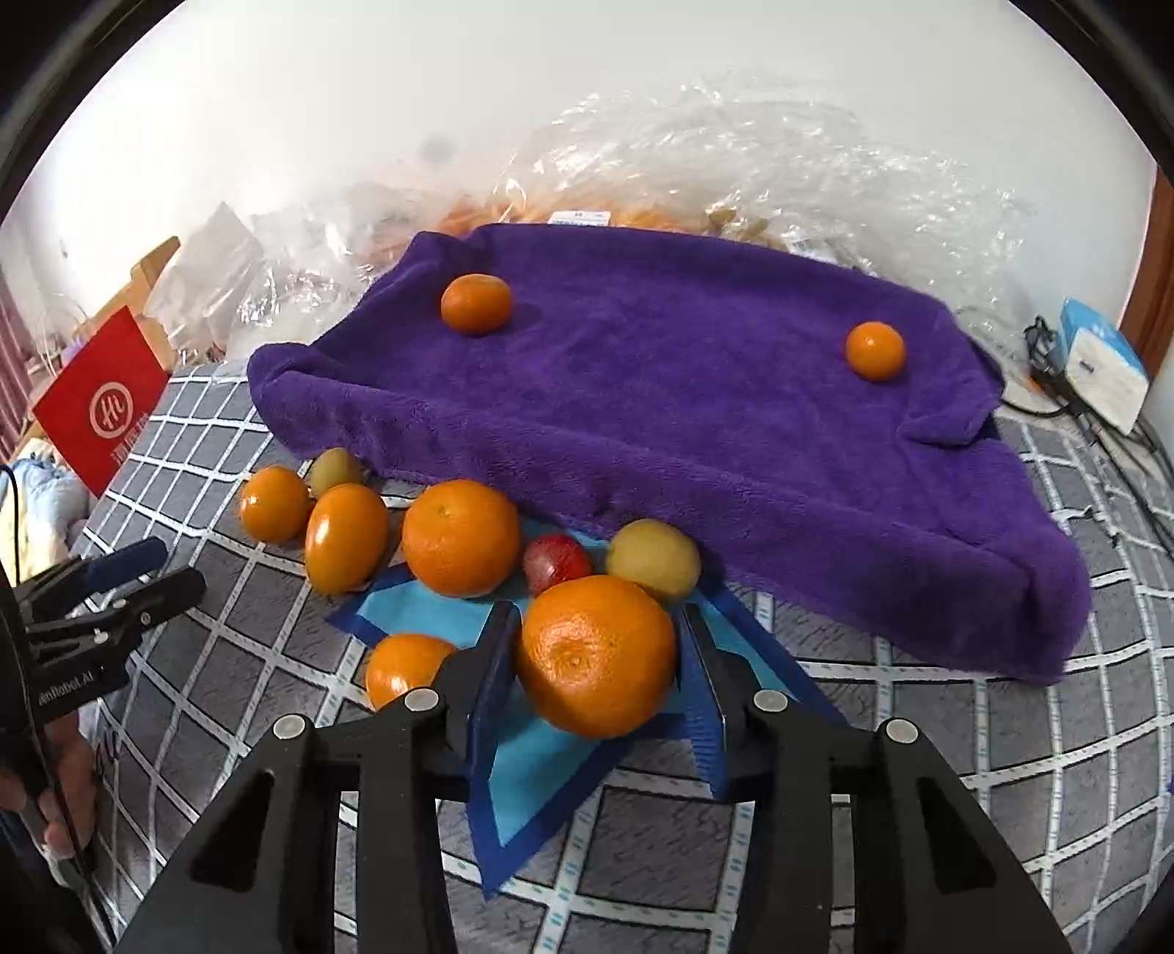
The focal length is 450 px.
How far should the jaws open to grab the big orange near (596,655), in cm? About 3.8 centimetres across.
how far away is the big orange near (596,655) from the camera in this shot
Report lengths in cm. 9.6 centimetres from the camera.
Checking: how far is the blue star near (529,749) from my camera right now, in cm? Somewhere near 11.3 centimetres.
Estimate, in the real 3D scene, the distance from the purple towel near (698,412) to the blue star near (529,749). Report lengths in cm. The distance is about 14.5 centimetres.
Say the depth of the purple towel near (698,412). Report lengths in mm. Looks like 187 millimetres.
